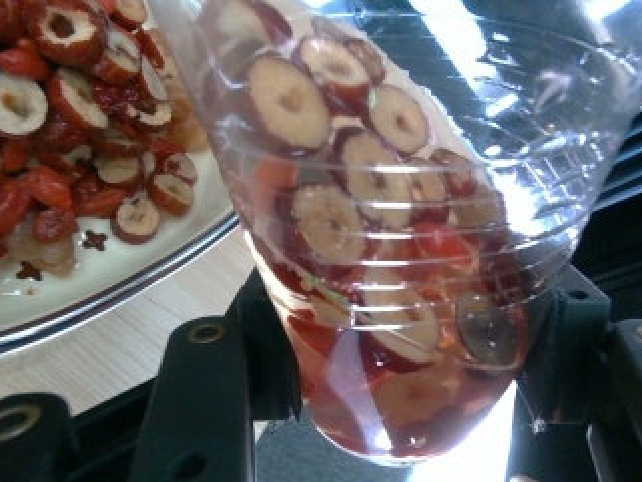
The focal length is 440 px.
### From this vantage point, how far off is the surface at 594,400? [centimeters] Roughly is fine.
7 cm

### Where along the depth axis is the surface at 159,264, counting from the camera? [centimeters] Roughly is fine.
12 cm

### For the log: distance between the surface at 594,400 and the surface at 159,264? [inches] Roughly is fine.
4 in

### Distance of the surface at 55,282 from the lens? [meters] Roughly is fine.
0.12 m

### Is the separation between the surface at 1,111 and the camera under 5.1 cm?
No

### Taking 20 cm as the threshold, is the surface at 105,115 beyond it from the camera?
No

